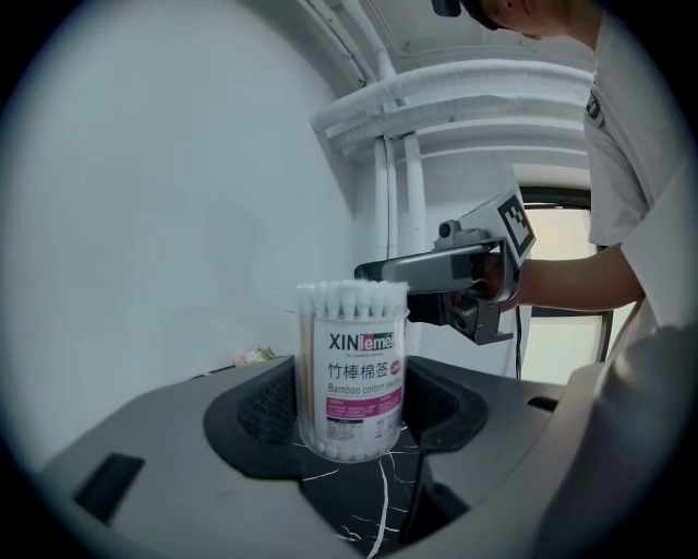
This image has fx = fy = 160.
closer one? the spot at (194, 292) / the spot at (225, 254)
(A) the spot at (194, 292)
(B) the spot at (225, 254)
Answer: A
Estimate the camera's range to the tub @ (351, 360).
(A) 11.0 cm
(B) 3.3 cm
(C) 6.0 cm
(D) 1.8 cm
Answer: C
Guess how far the spot at (322, 125) is from the lens.
(A) 81.7 cm
(B) 160.0 cm
Answer: A
what is distance of the spot at (205, 298) to the camera
(A) 79.4 cm
(B) 44.5 cm
Answer: B
